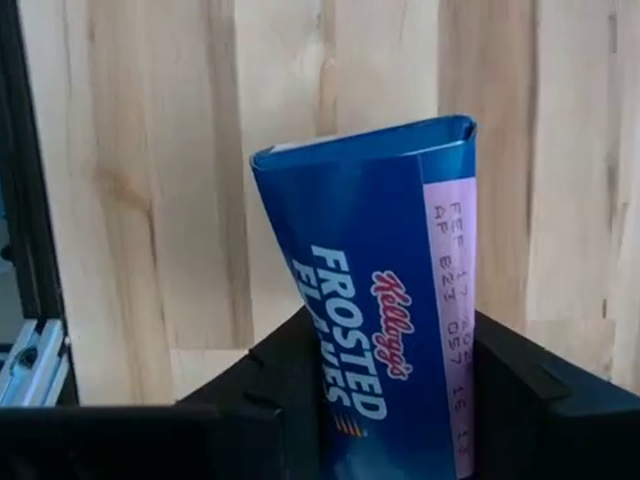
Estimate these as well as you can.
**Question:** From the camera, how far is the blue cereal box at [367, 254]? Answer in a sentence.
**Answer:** Measured from the camera, the blue cereal box at [367, 254] is 7.3 cm away.

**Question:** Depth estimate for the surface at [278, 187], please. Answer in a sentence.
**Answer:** The distance from the camera to the surface at [278, 187] is 7.5 cm.

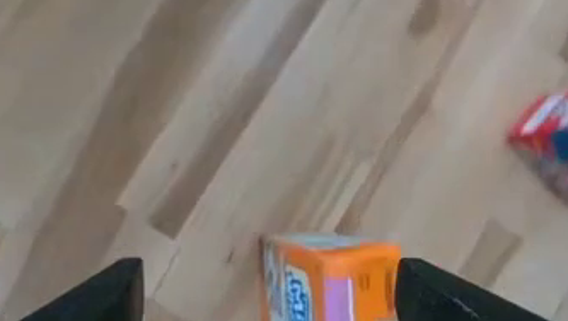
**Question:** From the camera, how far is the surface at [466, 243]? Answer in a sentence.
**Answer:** Measured from the camera, the surface at [466, 243] is 40.3 cm away.

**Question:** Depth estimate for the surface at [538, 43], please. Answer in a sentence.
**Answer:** The distance from the camera to the surface at [538, 43] is 42.4 cm.

